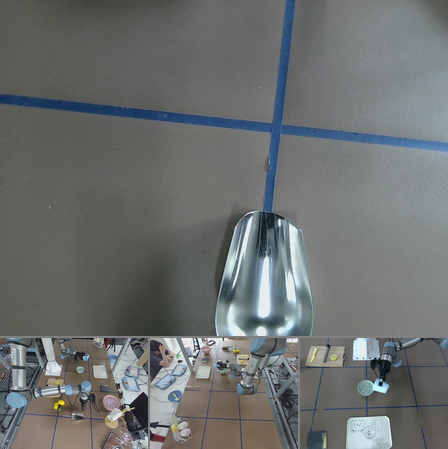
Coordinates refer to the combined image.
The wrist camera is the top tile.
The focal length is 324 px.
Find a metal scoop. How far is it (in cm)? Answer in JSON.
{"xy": [264, 280], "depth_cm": 32.7}
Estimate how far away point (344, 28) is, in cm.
34.9
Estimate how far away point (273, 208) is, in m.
0.350
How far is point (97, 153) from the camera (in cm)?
33.4
